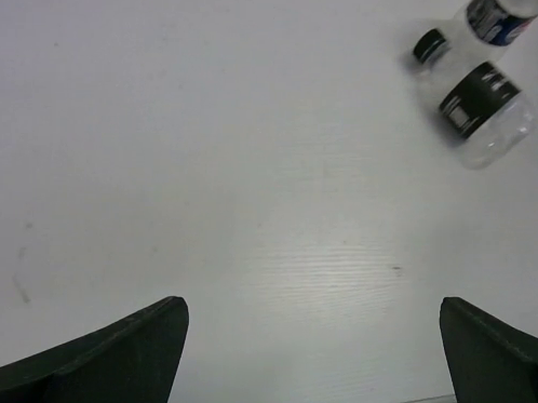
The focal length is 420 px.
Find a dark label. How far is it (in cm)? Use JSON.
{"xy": [485, 91], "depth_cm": 36.7}
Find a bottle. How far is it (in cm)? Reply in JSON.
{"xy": [488, 112], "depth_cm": 37.0}
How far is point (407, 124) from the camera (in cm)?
40.8
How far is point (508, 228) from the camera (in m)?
0.417
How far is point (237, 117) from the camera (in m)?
0.367
